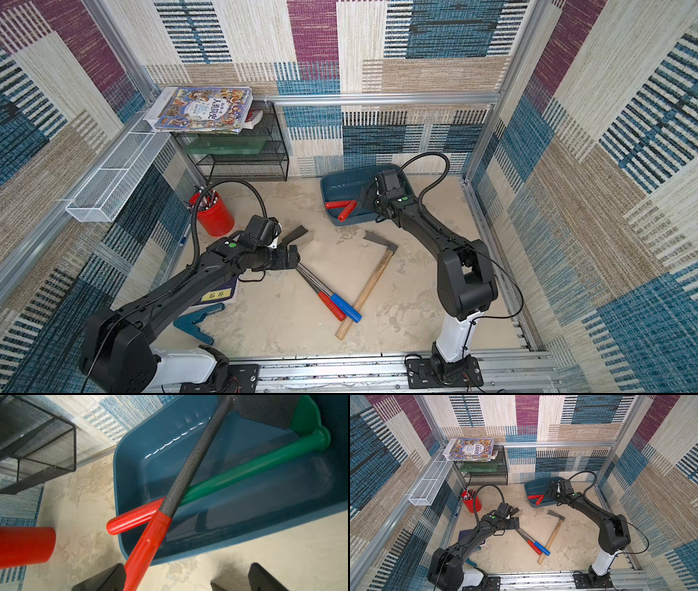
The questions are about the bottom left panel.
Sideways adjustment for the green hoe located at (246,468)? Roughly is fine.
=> 3 inches to the right
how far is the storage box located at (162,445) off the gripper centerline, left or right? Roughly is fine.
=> 2 inches to the left
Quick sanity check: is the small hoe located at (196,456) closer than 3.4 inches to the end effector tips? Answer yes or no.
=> no
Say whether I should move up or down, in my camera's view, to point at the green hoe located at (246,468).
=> up
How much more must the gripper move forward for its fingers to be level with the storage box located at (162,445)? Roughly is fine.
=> 11 inches
